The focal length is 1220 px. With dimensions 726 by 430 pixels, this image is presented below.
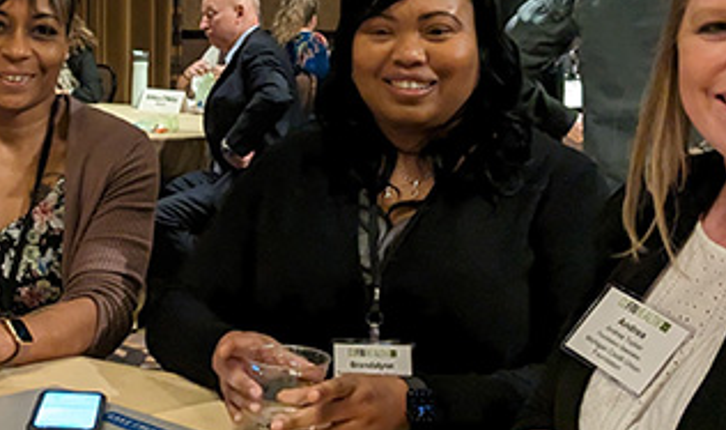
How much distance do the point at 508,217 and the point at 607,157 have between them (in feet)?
4.50

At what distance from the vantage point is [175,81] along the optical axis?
9056 mm

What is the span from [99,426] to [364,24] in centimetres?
85

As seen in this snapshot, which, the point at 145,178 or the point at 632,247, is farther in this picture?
the point at 145,178

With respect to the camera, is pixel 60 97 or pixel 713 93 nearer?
pixel 713 93

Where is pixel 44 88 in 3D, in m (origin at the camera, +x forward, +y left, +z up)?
(2.25, 0.60, 0.24)

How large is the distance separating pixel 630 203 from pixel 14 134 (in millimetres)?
1247

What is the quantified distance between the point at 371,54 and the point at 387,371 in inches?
20.5

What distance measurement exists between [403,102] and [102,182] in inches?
24.3

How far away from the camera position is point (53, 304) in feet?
6.75

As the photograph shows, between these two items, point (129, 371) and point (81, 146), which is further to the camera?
point (81, 146)

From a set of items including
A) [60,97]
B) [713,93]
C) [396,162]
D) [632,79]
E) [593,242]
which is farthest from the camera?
[632,79]

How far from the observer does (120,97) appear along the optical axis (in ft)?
29.1

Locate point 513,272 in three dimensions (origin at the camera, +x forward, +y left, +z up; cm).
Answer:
(186, -22, -9)

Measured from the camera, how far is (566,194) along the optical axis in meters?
1.90

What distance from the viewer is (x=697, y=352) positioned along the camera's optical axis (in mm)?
1292

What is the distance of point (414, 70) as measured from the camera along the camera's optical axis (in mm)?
1895

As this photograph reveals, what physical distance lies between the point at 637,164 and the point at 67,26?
124 cm

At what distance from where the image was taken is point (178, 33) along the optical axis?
352 inches

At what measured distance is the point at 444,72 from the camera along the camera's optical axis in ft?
6.26

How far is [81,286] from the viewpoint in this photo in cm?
208

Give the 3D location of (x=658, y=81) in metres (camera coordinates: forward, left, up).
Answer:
(1.45, -0.34, 0.15)

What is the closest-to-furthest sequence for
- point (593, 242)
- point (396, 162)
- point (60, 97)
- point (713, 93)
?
1. point (713, 93)
2. point (593, 242)
3. point (396, 162)
4. point (60, 97)
